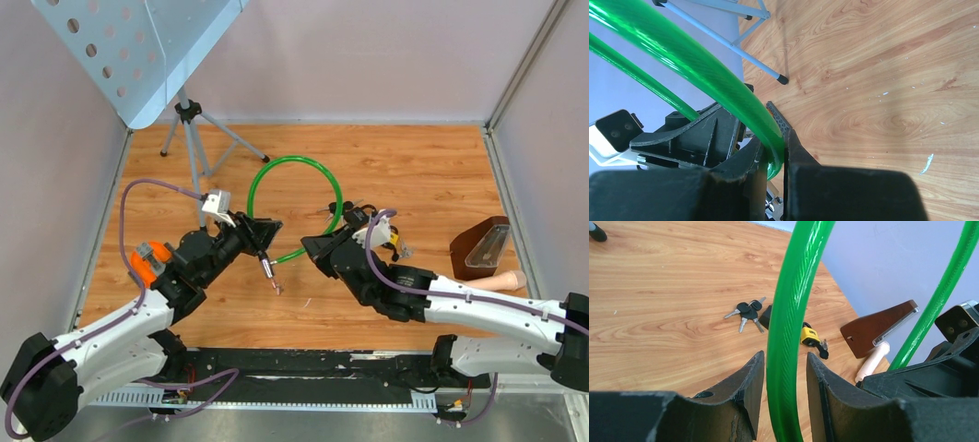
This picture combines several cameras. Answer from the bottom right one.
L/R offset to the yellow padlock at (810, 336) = 5.3 cm right.
